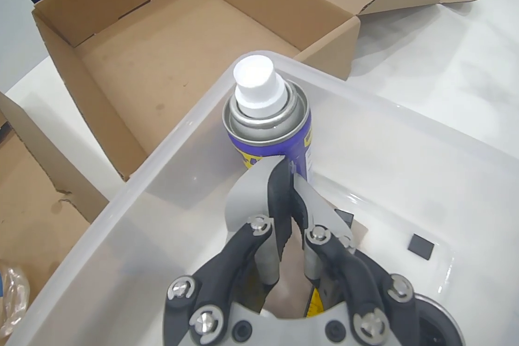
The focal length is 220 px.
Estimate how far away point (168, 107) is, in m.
0.235
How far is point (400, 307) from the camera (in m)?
0.067
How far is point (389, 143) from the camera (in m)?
0.128
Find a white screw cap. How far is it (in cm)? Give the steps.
Pixel: (261, 91)
Endpoints: (252, 55), (265, 116)
Size in pixels = √((265 − 252)² + (116 − 55)²) = 62 px
True size ≈ 2.5 cm
Depth = focal length × true size / size in pixels = 220 × 2.5 / 62 = 8.9 cm
